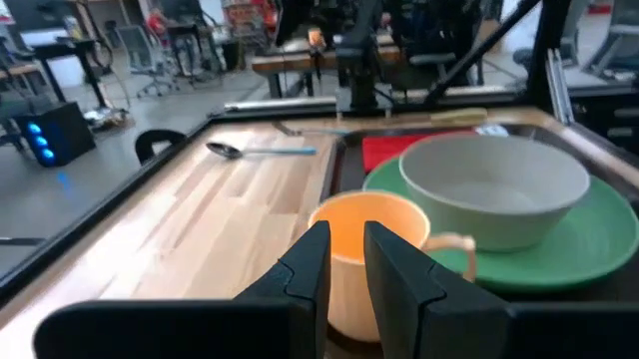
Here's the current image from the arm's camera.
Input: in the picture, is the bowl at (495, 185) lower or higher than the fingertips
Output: higher
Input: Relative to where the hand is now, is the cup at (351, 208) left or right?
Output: right
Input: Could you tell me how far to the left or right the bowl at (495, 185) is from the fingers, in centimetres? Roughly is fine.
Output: right by 20
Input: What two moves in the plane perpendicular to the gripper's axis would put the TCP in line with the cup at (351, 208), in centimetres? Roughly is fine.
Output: right by 1, then down by 5
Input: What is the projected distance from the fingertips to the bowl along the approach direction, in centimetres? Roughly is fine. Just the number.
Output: 26
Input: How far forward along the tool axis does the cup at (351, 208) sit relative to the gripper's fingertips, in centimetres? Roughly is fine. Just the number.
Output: 14
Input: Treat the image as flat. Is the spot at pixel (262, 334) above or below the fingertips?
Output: below
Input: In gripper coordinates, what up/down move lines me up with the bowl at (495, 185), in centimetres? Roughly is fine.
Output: down by 8
